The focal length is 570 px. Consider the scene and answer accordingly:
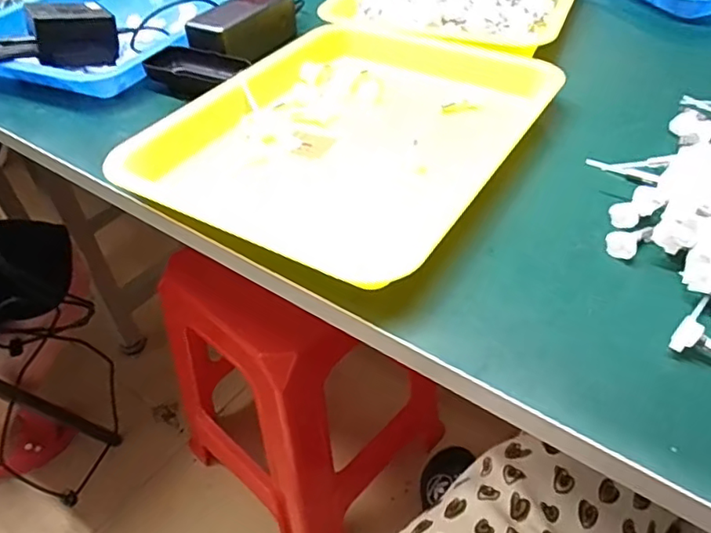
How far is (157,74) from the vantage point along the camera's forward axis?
58.3 cm

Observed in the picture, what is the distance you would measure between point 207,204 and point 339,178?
0.343 ft

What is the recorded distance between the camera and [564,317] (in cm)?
34.1

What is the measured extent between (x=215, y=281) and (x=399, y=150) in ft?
1.13

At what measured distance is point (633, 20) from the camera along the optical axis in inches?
25.40

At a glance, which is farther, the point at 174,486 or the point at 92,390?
the point at 92,390

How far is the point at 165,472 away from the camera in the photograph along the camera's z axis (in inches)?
41.93

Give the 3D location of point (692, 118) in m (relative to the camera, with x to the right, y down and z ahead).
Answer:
(0.280, -0.123, 0.473)

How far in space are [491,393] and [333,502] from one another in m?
0.63

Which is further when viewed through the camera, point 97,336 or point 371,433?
point 97,336

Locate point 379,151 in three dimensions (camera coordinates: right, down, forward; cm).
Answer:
(2.0, -9.5, 47.2)

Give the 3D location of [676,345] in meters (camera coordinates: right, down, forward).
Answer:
(0.175, 0.043, 0.312)

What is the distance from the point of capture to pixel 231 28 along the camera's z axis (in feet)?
1.88

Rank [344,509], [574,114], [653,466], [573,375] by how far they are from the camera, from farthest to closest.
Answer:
1. [344,509]
2. [574,114]
3. [573,375]
4. [653,466]

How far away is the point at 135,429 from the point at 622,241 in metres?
1.03

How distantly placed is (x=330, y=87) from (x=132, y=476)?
0.85 meters

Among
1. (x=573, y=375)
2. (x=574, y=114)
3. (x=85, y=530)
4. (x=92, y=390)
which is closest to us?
(x=573, y=375)

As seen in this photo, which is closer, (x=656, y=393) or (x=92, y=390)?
(x=656, y=393)

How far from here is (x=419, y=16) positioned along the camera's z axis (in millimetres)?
621

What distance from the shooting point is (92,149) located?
51.7 centimetres

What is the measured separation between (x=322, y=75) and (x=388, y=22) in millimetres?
126

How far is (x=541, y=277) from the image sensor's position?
1.200 feet

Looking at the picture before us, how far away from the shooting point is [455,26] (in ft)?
1.98
